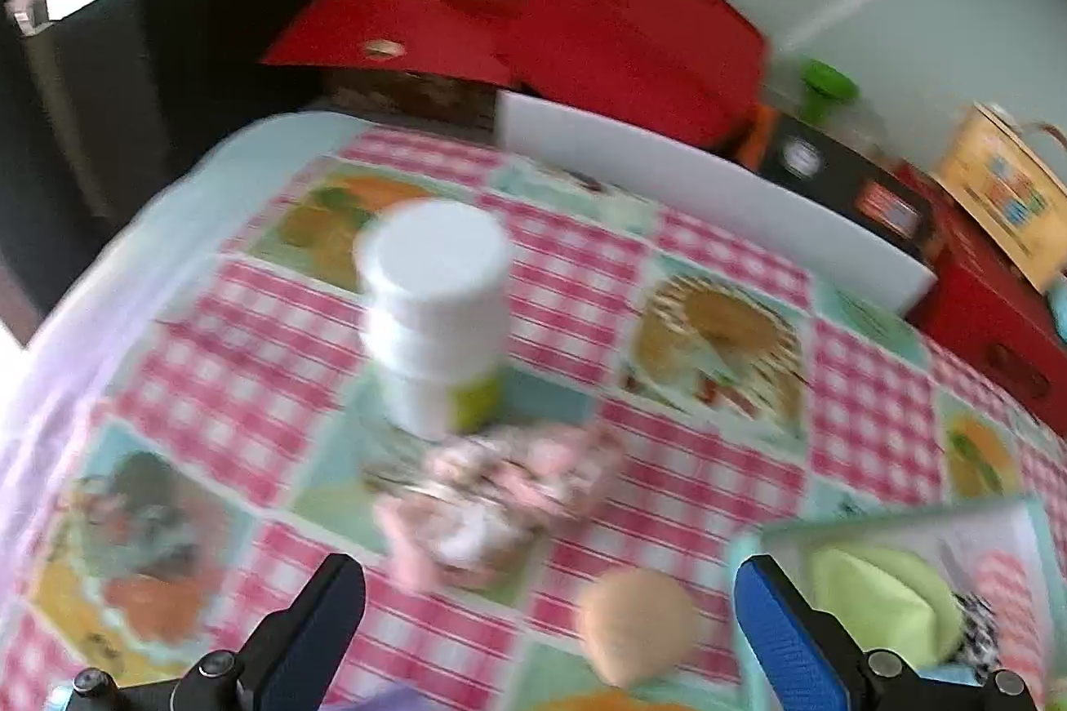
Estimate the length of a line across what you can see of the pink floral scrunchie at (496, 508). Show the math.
Real size ≈ 10.4 cm
Edges: (391, 562), (597, 426)
Apparent size = sqrt((597 - 391)^2 + (562 - 426)^2) = 247 px
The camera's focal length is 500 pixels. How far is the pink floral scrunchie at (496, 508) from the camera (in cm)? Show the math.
Depth = focal length * real size / apparent size = 500 * 10.4 / 247 = 21.1 cm
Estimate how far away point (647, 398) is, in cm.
26.4
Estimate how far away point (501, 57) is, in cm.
34.7
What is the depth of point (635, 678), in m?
0.18
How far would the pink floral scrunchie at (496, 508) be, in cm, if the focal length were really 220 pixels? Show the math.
Depth = focal length * real size / apparent size = 220 * 10.4 / 247 = 9.3 cm
